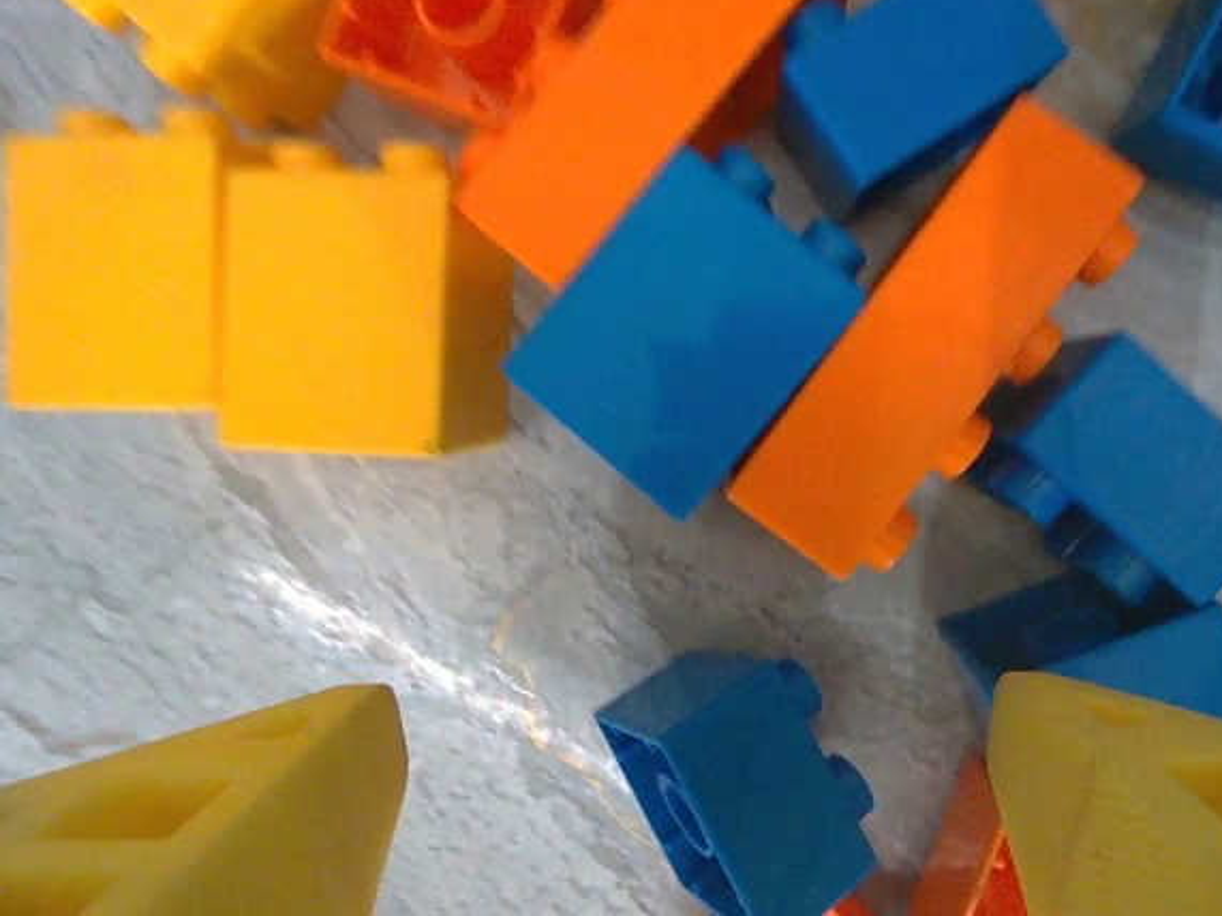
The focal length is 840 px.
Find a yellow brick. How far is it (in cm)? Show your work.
Location: (364, 296)
Edge pixels: (226, 295), (508, 302)
Apparent size = sqrt((508 - 226)^2 + (302 - 295)^2) = 282 px
Real size: about 4.0 cm
Distance from the camera = focal length * real size / apparent size = 840 * 4.0 / 282 = 11.9 cm
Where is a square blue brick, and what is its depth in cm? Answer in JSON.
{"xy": [902, 82], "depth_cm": 10.6}
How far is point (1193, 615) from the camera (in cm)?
10.4
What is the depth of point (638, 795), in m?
0.130
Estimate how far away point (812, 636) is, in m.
0.139
